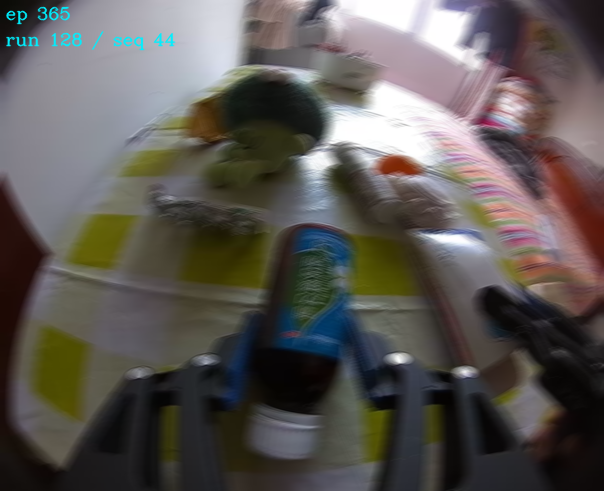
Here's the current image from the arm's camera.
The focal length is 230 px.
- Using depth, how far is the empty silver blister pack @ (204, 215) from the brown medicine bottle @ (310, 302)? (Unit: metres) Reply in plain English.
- The distance from the empty silver blister pack @ (204, 215) to the brown medicine bottle @ (310, 302) is 0.102 m.
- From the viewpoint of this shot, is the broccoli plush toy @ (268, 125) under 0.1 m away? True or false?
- false
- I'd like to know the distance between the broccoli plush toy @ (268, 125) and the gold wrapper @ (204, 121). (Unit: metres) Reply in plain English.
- The Euclidean distance from the broccoli plush toy @ (268, 125) to the gold wrapper @ (204, 121) measures 0.098 m.
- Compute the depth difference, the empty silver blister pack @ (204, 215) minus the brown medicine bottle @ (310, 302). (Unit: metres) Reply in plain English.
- The depth of the empty silver blister pack @ (204, 215) minus the depth of the brown medicine bottle @ (310, 302) comes out to 0.054 m.
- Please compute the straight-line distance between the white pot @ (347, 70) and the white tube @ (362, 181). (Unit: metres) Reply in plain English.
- The white pot @ (347, 70) and the white tube @ (362, 181) are 0.577 m apart.
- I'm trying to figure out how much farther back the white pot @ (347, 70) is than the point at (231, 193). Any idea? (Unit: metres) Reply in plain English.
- With the point at (231, 193) set to zero depth, the white pot @ (347, 70) sits at 0.320 m.
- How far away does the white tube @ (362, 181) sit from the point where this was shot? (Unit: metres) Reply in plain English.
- The depth of the white tube @ (362, 181) is 0.205 m.
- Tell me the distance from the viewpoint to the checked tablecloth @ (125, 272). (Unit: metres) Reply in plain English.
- The z-distance from the camera to the checked tablecloth @ (125, 272) is 0.127 m.
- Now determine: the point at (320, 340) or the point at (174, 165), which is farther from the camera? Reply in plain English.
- Comparing the point at (174, 165) and the point at (320, 340), the more distant object is the point at (174, 165).
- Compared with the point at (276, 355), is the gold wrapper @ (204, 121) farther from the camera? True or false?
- true
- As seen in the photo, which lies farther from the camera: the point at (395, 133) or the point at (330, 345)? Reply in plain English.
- Of the two, the point at (395, 133) and the point at (330, 345), the farther is the point at (395, 133).
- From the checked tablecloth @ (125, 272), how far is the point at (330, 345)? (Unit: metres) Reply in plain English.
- As the crow flies, the checked tablecloth @ (125, 272) to the point at (330, 345) is 0.142 m.
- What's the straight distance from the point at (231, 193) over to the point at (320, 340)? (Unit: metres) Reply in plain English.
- Between the point at (231, 193) and the point at (320, 340), the distance is 0.152 m.
